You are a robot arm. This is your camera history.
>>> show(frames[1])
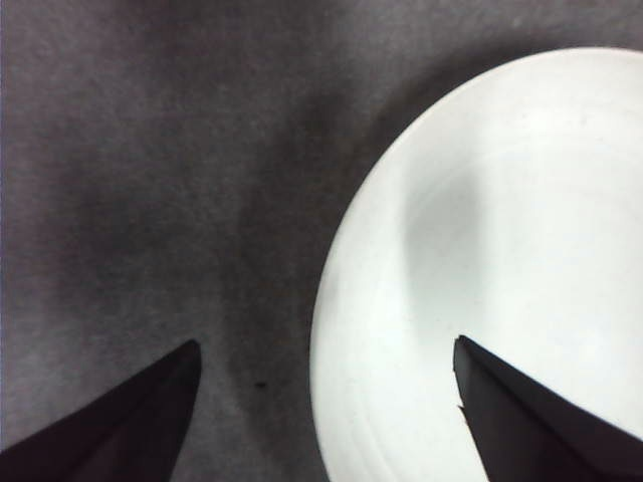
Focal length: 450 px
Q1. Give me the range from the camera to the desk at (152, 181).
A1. The desk at (152, 181) sits about 16.0 cm away.

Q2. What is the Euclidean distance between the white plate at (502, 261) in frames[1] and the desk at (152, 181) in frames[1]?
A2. Roughly 13.3 cm in a straight line.

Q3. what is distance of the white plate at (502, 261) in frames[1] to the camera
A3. It's about 17.6 cm away.

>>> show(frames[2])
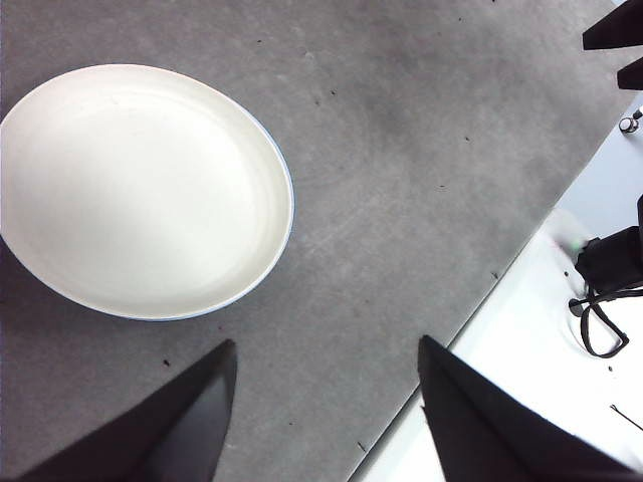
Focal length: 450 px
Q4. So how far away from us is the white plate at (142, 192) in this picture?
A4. About 34.1 cm.

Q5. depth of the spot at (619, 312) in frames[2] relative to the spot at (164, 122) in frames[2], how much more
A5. Just about 14.3 cm.

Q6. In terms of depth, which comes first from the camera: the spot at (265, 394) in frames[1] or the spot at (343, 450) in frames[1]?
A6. That would be the spot at (343, 450) in frames[1].

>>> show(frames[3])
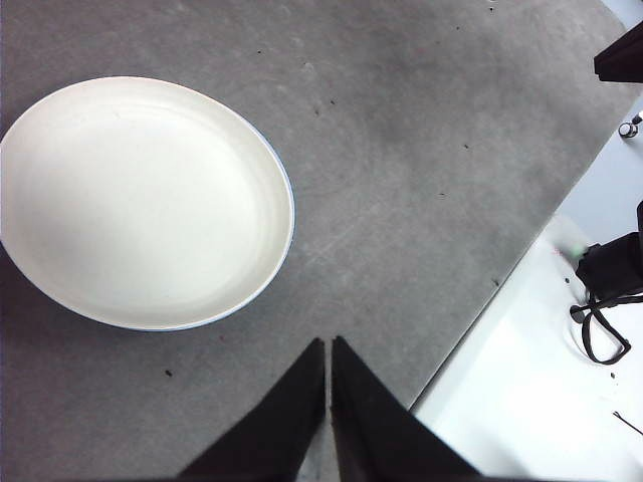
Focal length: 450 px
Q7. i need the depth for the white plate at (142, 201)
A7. Close to 34.8 cm.

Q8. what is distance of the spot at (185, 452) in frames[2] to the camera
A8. I'd say 8.8 cm.

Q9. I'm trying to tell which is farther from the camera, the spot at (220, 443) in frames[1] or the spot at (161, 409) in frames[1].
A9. That would be the spot at (220, 443) in frames[1].

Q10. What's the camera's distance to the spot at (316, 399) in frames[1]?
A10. The camera is 13.9 cm from the spot at (316, 399) in frames[1].

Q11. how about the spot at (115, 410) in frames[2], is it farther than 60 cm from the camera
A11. No.

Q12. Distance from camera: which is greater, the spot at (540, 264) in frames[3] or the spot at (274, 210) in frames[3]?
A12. The spot at (540, 264) in frames[3] is the more distant one.

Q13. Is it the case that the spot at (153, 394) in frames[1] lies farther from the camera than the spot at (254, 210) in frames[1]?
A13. No.

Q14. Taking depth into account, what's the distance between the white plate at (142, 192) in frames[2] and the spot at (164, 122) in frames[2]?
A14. That's roughly 6.8 cm.

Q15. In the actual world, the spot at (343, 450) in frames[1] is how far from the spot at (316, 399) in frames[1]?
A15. It's about 2.0 cm.

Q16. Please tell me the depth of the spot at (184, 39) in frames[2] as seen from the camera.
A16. Somewhere near 41.9 cm.

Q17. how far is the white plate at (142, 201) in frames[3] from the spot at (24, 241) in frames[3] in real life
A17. Best guess: 8.1 cm.

